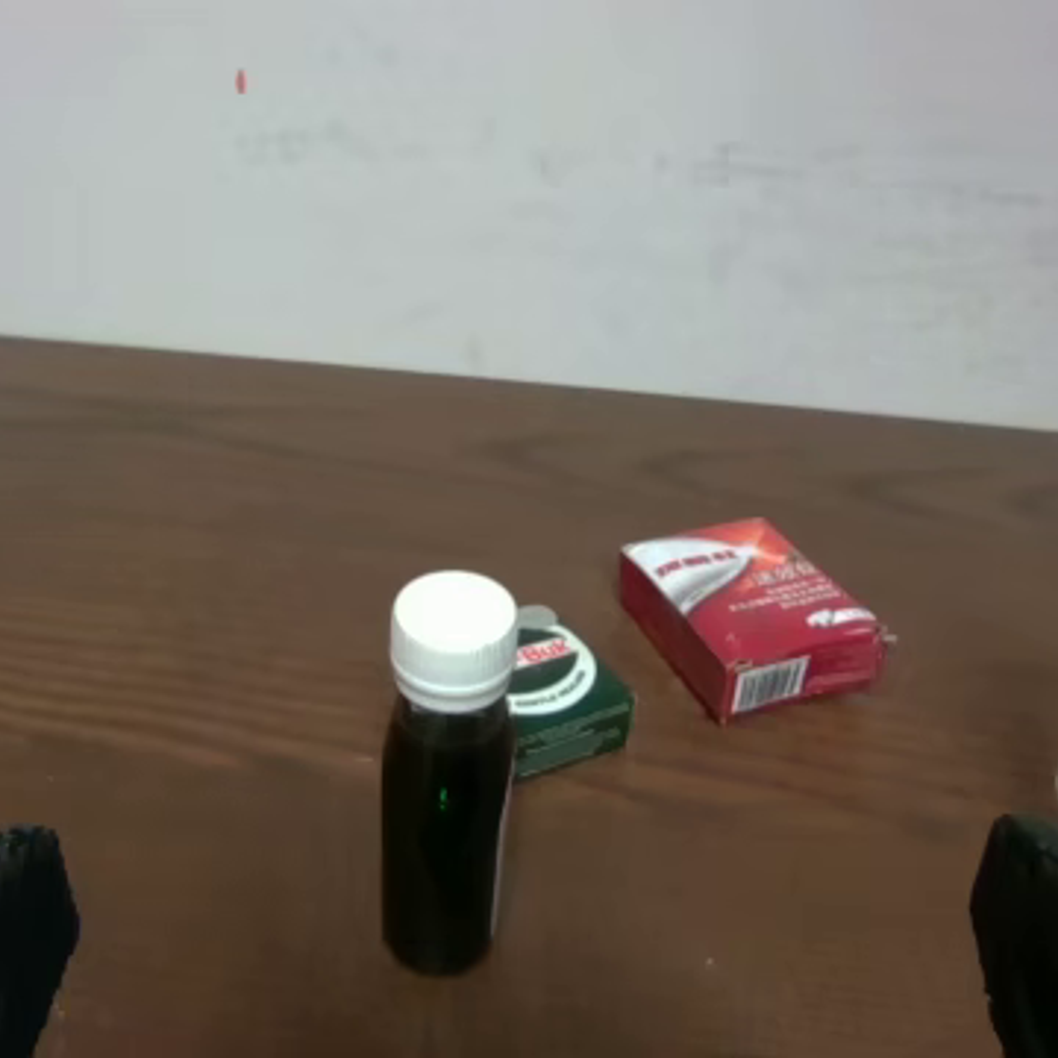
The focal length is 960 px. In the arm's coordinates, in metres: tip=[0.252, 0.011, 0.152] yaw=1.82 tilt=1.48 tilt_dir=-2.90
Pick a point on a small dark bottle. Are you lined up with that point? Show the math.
Small dark bottle: pixel (451, 621)
Spot straight below the gripper: below the image
Error right in the image ≈ -0.005 m
Error up in the image ≈ 0.109 m
Image right, in the arm's axes = (cos(yaw), sin(yaw)) = (cos(1.82), sin(1.82)) = (-0.247, 0.969)
Image up, in the arm's axes = (-sin(yaw), cos(yaw)) = (-0.969, -0.247)
Move = error right × image right + error up × image up = -0.005 × (-0.247, 0.969) + 0.109 × (-0.969, -0.247) = (-0.104, -0.032) m
Goal = tip + move = (0.252, 0.011) + (-0.104, -0.032) = (0.148, -0.021) m
Length of the move = √((-0.104)² + (-0.032)²) = 0.109 m
Lined up (within 0.02 m)? 0.109 ≥ 0.02, so no
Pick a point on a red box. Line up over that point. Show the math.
Red box: pixel (771, 642)
Spot straight below the gripper: below the image
Error right in the image ≈ 0.112 m
Error up in the image ≈ 0.213 m
Image right, in the arm's axes = (cos(yaw), sin(yaw)) = (cos(1.82), sin(1.82)) = (-0.247, 0.969)
Image up, in the arm's axes = (-sin(yaw), cos(yaw)) = (-0.969, -0.247)
Move = error right × image right + error up × image up = 0.112 × (-0.247, 0.969) + 0.213 × (-0.969, -0.247) = (-0.234, 0.056) m
Goal = tip + move = (0.252, 0.011) + (-0.234, 0.056) = (0.018, 0.067) m
Length of the move = √((-0.234)² + 0.056²) = 0.241 m
Lined up already (within 0.02 m)? 0.241 ≥ 0.02, so no
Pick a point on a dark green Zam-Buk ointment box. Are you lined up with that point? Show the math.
Dark green Zam-Buk ointment box: pixel (568, 695)
Spot straight below the gripper: below the image
Error right in the image ≈ 0.035 m
Error up in the image ≈ 0.184 m
Image right, in the arm's axes = (cos(yaw), sin(yaw)) = (cos(1.82), sin(1.82)) = (-0.247, 0.969)
Image up, in the arm's axes = (-sin(yaw), cos(yaw)) = (-0.969, -0.247)
Move = error right × image right + error up × image up = 0.035 × (-0.247, 0.969) + 0.184 × (-0.969, -0.247) = (-0.187, -0.012) m
Goal = tip + move = (0.252, 0.011) + (-0.187, -0.012) = (0.065, -0.001) m
Length of the move = √((-0.187)² + (-0.012)²) = 0.187 m
Lined up (within 0.02 m)? 0.187 ≥ 0.02, so no
